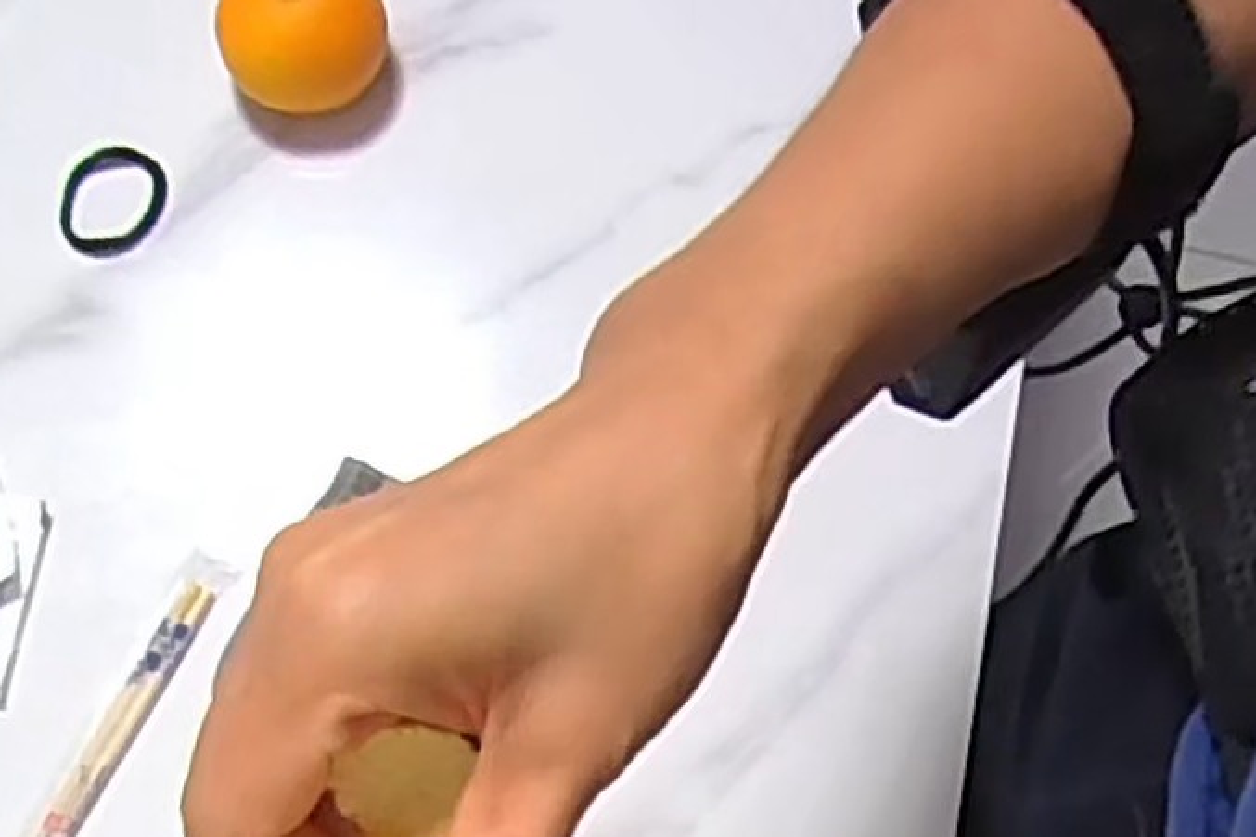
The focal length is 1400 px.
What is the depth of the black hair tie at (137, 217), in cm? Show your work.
Edge pixels: (114, 144), (113, 259)
Real size ≈ 4.8 cm
Apparent size = √((114 − 113)² + (259 − 144)²) = 115 px
Depth = focal length × real size / apparent size = 1400 × 4.8 / 115 = 58.4 cm
